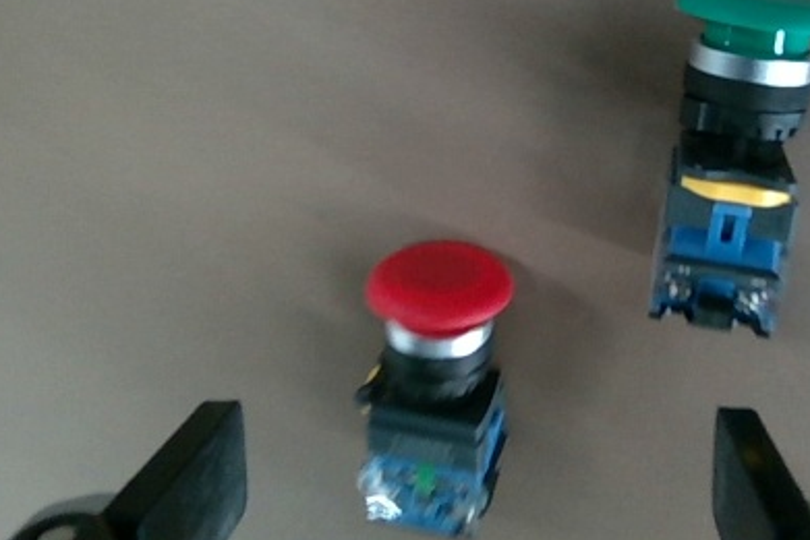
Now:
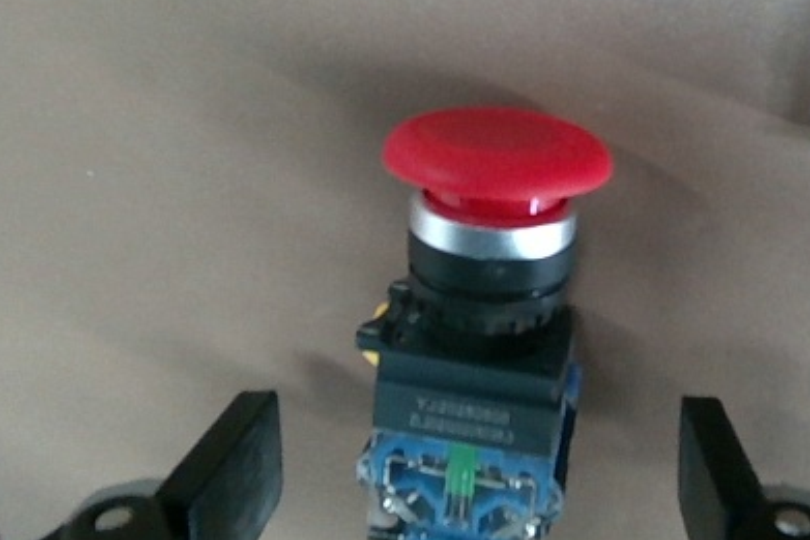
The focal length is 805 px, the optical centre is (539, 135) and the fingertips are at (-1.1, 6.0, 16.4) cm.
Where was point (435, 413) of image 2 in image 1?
[405, 444]
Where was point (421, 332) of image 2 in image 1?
[395, 394]
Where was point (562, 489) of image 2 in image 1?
[490, 489]
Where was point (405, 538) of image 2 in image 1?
[389, 520]
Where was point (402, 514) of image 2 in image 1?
[387, 505]
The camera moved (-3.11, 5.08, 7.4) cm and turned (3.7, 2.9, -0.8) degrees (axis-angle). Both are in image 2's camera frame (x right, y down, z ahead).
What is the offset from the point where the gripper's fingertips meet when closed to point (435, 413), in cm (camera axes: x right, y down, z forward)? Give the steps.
Match in image 1: (405, 444)
Lens distortion: small
Without the rotation = (405, 444) rotated by (-3.7, -2.9, 0.8) degrees = (354, 506)
Disparity in y = 506 - 413 = 93 px
Pixels from centre = 506 - 135 = 371 px
Depth = (focal length * move down - pixels from centre * move ahead) / disparity = (805 * 5.08 - 371 * 7.4) / 93 = (4089.4 - 2745.4) / 93 = 1344 / 93 = 14.5 cm
Right of the camera = (x - centre x) * depth / focal length = (435 - 539) * 14.5 / 805 = -1.9 cm
Down from the camera = (y - centre y) * depth / focal length = (413 - 135) * 14.5 / 805 = 5.0 cm
Offset = (right, down, depth) - fingertips = (-1.9, 5.0, 14.5) - (-1.1, 6.0, 16.4) = (-0.8, -1.0, -1.9) cm
If I closed now, would that point be between the fingertips? maybe
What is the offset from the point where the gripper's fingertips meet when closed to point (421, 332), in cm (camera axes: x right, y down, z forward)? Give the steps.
Match in image 1: (395, 394)
Lens distortion: small
Without the rotation = (395, 394) rotated by (-3.7, -2.9, 0.8) degrees = (344, 453)
Disparity in y = 453 - 332 = 121 px
Pixels from centre = 453 - 135 = 318 px
Depth = (focal length * move down - pixels from centre * move ahead) / disparity = (805 * 5.08 - 318 * 7.4) / 121 = (4089.4 - 2353.2) / 121 = 1736.2 / 121 = 14.3 cm
Right of the camera = (x - centre x) * depth / focal length = (421 - 539) * 14.3 / 805 = -2.1 cm
Down from the camera = (y - centre y) * depth / focal length = (332 - 135) * 14.3 / 805 = 3.5 cm
Offset = (right, down, depth) - fingertips = (-2.1, 3.5, 14.3) - (-1.1, 6.0, 16.4) = (-1.0, -2.5, -2.1) cm
If I closed now, would that point be between the fingertips? no
